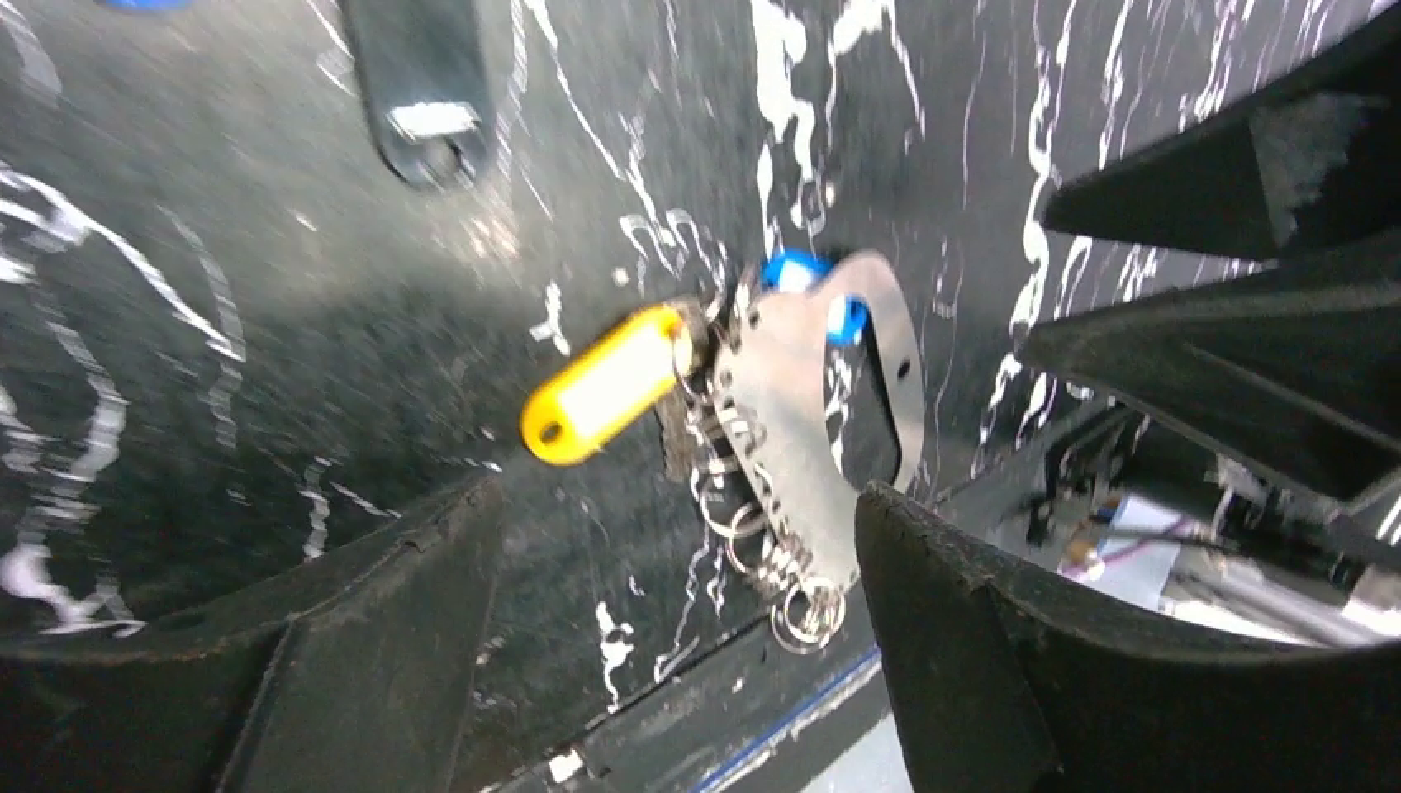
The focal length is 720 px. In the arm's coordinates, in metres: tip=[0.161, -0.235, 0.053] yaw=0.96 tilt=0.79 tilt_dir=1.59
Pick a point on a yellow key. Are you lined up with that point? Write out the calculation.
Yellow key: pixel (590, 400)
Where the gripper would land if lowered straight down: (589, 430)
Gap right in the picture: about 0.001 m
Gap up in the picture: about 0.008 m
Picture right, in the arm's axes = (cos(yaw), sin(yaw)) = (cos(0.96), sin(0.96)) = (0.574, 0.819)
Picture up, in the arm's axes = (-sin(yaw), cos(yaw)) = (-0.819, 0.574)
Move = gap right * picture right + gap up * picture up = 0.001 * (0.574, 0.819) + 0.008 * (-0.819, 0.574) = (-0.006, 0.005) m
Target = tip + move = (0.161, -0.235) + (-0.006, 0.005) = (0.155, -0.230) m
Distance to move = sqrt((-0.006)^2 + 0.005^2) = 0.008 m
Lined up (within 0.02 m)? 0.008 < 0.02, so yes
